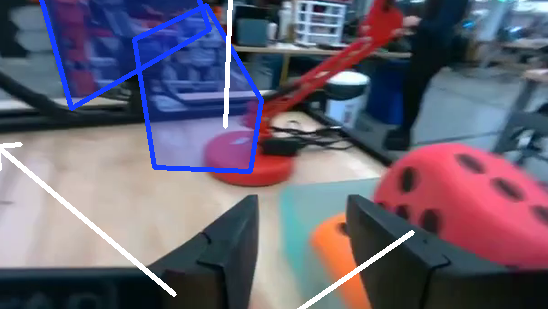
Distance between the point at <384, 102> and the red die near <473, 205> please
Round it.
about 3.22 metres
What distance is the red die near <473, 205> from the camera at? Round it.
about 0.14 metres
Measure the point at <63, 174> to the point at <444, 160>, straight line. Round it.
about 0.46 metres
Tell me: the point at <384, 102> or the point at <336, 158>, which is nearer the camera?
the point at <336, 158>
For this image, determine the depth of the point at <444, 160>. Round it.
about 0.17 metres
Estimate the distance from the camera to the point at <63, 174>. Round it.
about 0.41 metres
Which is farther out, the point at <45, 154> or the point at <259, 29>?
the point at <259, 29>
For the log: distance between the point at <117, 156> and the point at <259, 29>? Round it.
about 1.76 metres
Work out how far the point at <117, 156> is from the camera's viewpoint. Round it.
about 0.46 metres
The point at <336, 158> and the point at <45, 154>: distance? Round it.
about 0.47 metres
